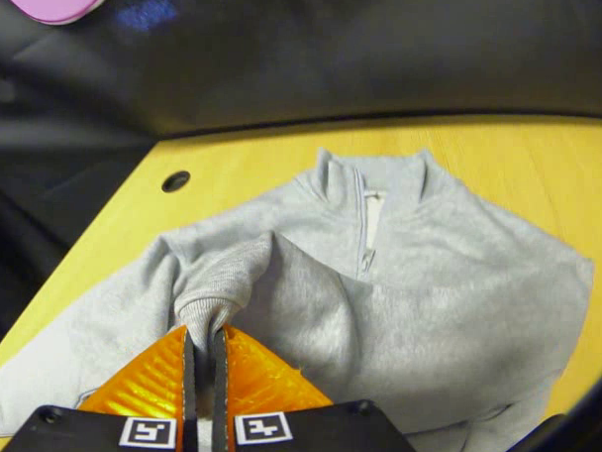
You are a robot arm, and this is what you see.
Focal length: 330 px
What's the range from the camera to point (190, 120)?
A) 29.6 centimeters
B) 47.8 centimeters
B)
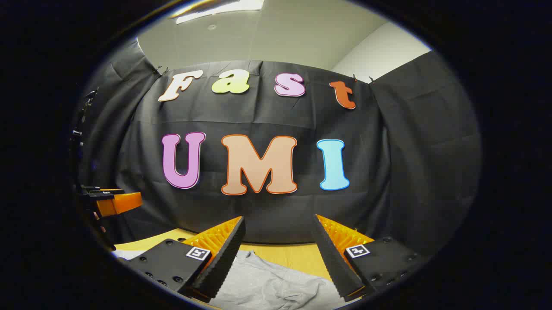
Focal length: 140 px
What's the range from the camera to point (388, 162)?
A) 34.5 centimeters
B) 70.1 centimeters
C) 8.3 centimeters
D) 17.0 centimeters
B)
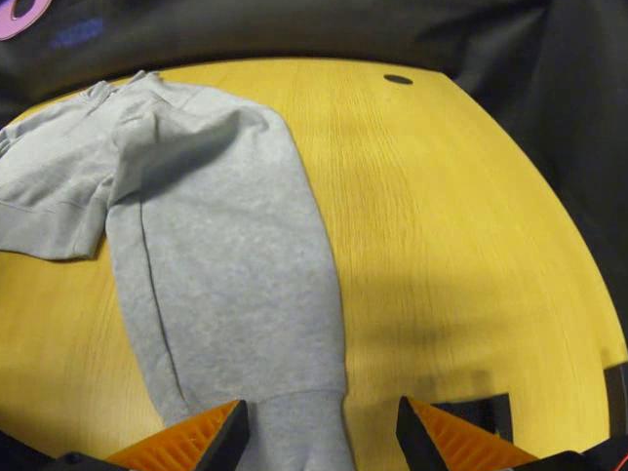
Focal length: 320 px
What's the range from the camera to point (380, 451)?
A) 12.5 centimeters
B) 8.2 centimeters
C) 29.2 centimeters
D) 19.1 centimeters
A)
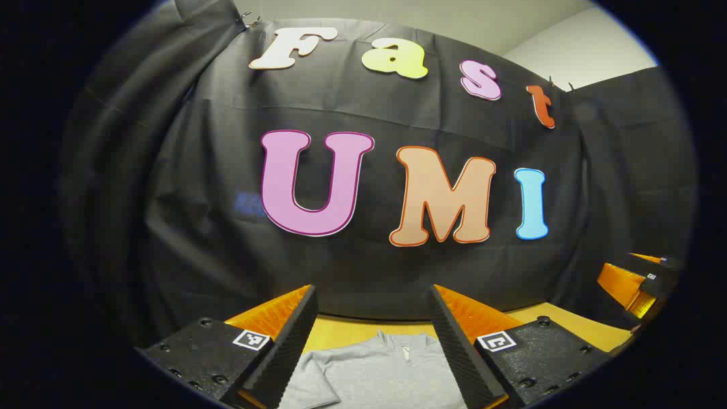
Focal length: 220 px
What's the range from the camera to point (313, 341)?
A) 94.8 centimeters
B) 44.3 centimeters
B)
